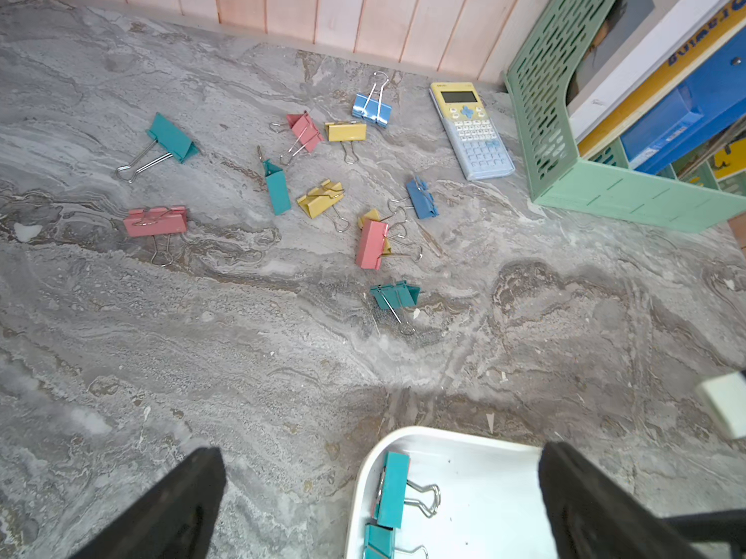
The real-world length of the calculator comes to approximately 16.0 cm.
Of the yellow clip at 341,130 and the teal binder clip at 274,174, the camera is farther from the yellow clip.
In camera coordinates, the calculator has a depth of 47.4 cm.
